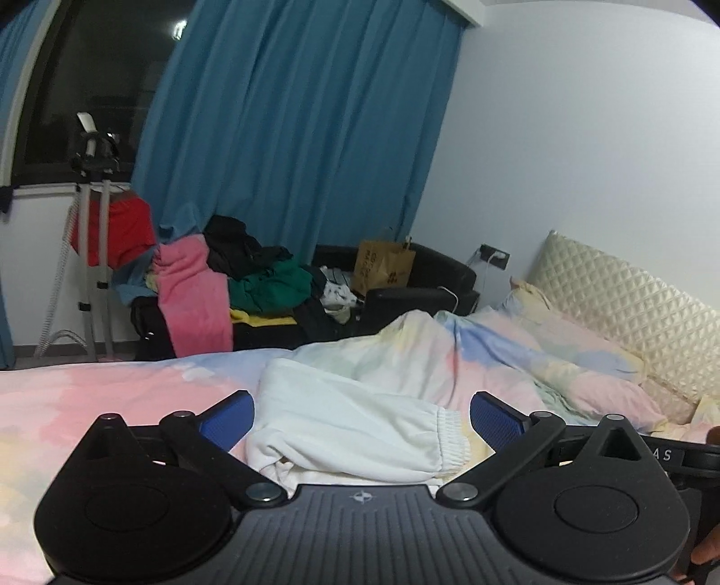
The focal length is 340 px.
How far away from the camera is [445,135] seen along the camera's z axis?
1850 mm

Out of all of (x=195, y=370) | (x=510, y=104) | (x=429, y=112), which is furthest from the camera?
(x=429, y=112)

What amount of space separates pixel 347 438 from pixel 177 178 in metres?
1.357

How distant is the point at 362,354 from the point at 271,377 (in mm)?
250

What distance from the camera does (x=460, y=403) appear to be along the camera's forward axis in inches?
28.25

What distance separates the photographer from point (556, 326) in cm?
112.2

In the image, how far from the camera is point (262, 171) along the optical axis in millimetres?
1532

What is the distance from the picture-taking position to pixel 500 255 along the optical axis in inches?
62.42

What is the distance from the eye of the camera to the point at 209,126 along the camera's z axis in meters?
1.274

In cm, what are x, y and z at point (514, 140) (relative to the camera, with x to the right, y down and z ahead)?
(81.6, -89.3, 146.3)

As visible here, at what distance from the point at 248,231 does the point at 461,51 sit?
1.763m

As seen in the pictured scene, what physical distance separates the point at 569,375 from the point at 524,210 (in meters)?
0.972

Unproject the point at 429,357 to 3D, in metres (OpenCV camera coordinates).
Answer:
(0.188, 0.113, 0.852)

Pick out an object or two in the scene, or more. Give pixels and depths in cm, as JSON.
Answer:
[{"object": "pastel patchwork bedspread", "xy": [113, 396], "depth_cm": 47.1}, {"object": "white elastic-cuffed cotton garment", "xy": [356, 432], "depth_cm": 58.0}]

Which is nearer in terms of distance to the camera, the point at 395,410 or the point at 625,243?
the point at 395,410

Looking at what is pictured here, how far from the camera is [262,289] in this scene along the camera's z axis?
51.89 inches

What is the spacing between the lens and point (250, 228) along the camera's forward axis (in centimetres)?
164.4

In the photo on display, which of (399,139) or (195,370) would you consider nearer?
(195,370)
